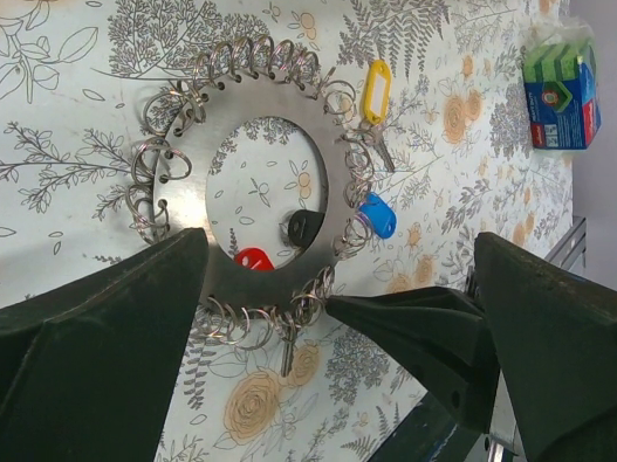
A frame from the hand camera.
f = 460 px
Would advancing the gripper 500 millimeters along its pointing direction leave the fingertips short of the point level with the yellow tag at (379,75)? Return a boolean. False
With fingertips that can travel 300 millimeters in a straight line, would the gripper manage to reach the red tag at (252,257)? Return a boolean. True
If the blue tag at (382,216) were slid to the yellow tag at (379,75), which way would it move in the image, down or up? Up.
